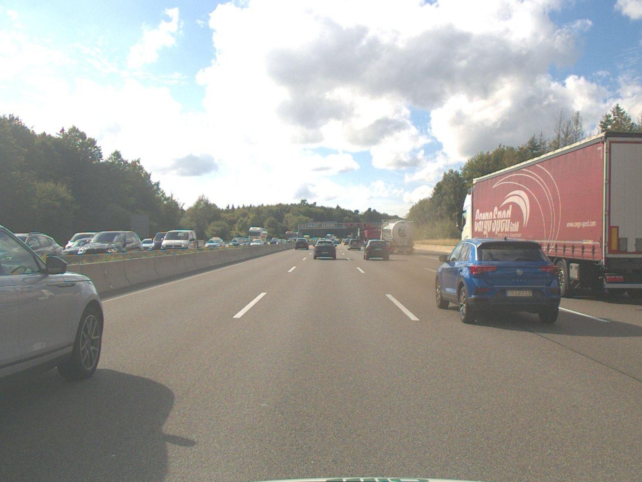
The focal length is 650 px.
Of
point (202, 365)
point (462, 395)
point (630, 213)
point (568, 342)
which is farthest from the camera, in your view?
point (630, 213)

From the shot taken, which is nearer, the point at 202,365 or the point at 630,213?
the point at 202,365

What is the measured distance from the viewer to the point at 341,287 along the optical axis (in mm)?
20461

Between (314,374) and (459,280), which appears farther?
(459,280)

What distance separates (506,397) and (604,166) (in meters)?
10.5

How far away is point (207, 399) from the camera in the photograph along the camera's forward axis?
6227mm

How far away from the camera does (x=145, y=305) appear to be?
1461cm

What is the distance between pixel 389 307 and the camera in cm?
1464

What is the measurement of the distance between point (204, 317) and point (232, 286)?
779cm

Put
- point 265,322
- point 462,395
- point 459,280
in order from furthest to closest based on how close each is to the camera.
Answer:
point 459,280
point 265,322
point 462,395

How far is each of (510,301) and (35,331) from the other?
7078 millimetres

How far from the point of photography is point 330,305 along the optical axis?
14.9 meters

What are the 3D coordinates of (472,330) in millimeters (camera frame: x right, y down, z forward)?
(2547, 1438, 10835)

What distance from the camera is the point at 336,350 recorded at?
355 inches

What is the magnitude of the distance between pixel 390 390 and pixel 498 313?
173 inches

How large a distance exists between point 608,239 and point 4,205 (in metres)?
68.6

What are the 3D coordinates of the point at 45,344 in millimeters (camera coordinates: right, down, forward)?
(-2492, 886, 5950)

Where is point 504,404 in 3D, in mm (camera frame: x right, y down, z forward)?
(1687, 1432, 5920)

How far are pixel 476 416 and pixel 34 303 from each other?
12.9 feet

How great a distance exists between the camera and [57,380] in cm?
685

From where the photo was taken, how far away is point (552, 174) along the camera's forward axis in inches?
733

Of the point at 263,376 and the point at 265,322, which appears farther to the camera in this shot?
the point at 265,322

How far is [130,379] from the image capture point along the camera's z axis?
7.10 m
